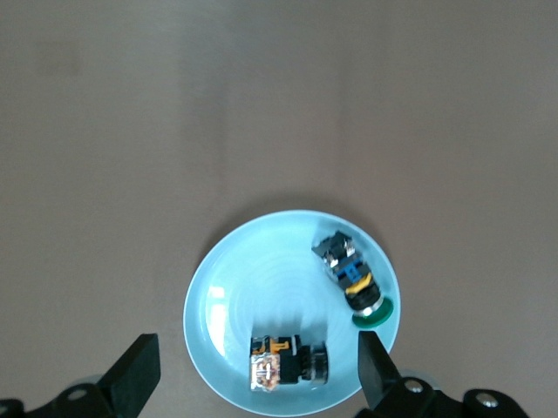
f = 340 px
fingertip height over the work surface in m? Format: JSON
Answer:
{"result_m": 0.128}
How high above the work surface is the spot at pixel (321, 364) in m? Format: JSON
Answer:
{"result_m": 0.028}
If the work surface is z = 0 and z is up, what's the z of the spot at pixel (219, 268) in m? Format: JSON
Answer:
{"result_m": 0.000}
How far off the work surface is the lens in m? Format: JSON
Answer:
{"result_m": 0.282}
